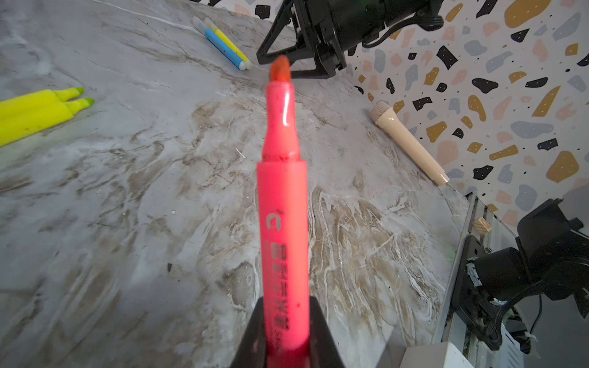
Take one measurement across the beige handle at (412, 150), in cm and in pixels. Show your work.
Physical size ≈ 20.5 cm
Edges: (382, 114), (441, 185)
Size in pixels = √((441 − 382)² + (185 − 114)²) = 92 px
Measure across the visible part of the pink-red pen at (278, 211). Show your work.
Physical size ≈ 1.4 cm
Edges: (259, 212), (307, 211)
Size in pixels = √((307 − 259)² + (212 − 211)²) = 48 px
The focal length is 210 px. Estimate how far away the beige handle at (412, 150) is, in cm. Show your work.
Distance = focal length × physical size ÷ size in pixels = 210 × 20.5 ÷ 92 = 46.8 cm
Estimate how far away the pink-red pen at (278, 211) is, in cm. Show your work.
Distance = focal length × physical size ÷ size in pixels = 210 × 1.4 ÷ 48 = 6.1 cm
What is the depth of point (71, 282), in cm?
14.0
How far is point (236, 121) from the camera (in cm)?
30.1
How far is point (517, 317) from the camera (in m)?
0.342
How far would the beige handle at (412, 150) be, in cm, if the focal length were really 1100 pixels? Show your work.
Distance = focal length × physical size ÷ size in pixels = 1100 × 20.5 ÷ 92 = 245.1 cm
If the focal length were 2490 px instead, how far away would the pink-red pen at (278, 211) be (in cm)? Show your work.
Distance = focal length × physical size ÷ size in pixels = 2490 × 1.4 ÷ 48 = 72.6 cm
